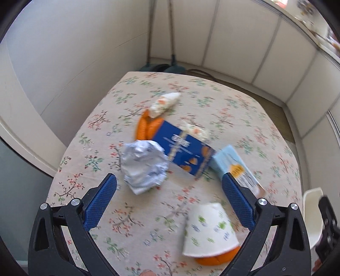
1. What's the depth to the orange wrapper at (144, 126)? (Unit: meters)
0.243 m
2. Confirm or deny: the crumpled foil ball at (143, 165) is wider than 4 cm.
yes
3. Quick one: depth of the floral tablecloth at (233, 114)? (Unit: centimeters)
30.3 cm
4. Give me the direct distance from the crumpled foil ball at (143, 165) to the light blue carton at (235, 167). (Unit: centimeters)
15.1 cm
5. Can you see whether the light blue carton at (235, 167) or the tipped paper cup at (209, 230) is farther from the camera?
the light blue carton
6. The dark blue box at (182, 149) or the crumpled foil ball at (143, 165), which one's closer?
the crumpled foil ball
